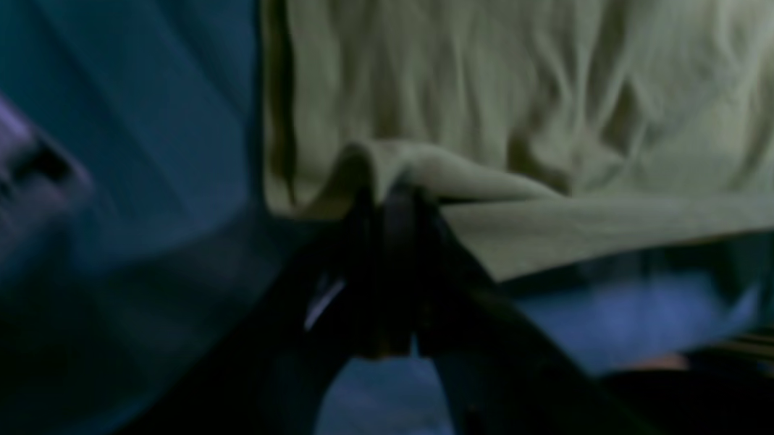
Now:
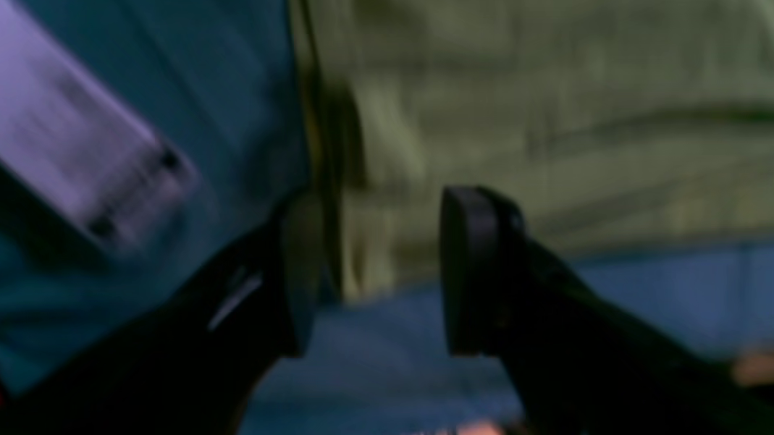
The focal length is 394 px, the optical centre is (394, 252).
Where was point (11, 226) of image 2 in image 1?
out of view
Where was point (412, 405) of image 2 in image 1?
out of view
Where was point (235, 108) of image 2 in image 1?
[164, 109]
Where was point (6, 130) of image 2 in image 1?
out of view
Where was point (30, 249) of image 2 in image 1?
out of view
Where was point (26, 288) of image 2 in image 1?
out of view
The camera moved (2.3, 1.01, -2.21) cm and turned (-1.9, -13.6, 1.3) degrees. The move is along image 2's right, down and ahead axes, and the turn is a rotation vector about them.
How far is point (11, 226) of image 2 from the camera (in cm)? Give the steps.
Same point in image 1: out of view, so can't triangulate
Estimated depth ~ 16.0 cm
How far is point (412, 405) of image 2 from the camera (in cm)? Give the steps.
Same point in image 1: out of view, so can't triangulate
Estimated depth ~ 20.2 cm
